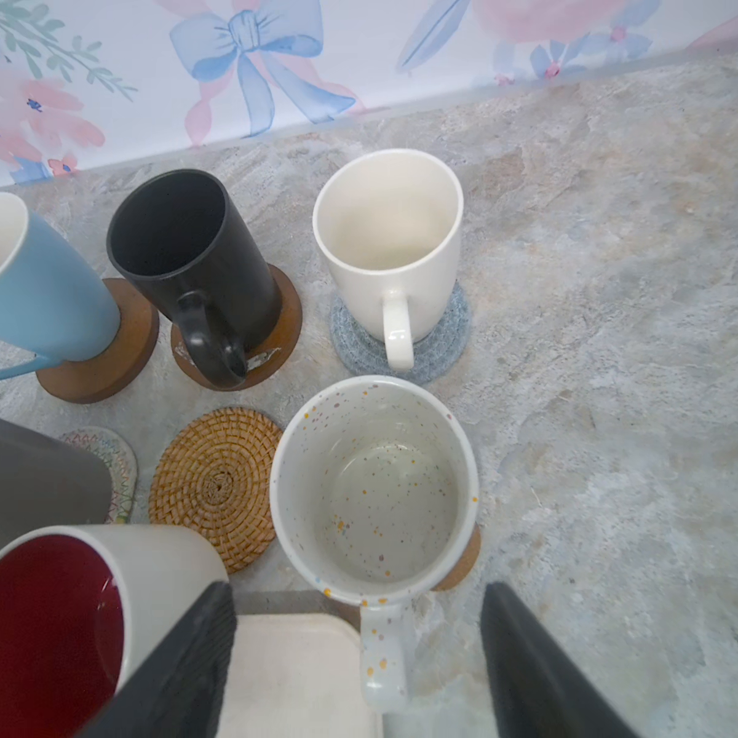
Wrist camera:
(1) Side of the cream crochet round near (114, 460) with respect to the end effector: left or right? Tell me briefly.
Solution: Looks like left.
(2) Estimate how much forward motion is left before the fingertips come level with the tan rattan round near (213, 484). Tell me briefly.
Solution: Roughly 16.5 centimeters.
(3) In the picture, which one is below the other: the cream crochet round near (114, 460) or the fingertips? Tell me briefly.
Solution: In the picture, the fingertips are below the cream crochet round near (114, 460).
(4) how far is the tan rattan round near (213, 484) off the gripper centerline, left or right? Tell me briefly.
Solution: Close to 9.7 centimeters left.
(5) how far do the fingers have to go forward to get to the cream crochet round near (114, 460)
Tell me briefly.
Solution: Approx. 18.8 centimeters.
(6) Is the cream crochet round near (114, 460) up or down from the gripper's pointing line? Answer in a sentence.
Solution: Shift down.
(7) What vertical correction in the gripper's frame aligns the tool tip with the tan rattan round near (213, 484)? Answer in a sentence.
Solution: It's 11.2 centimeters down in the gripper's frame.
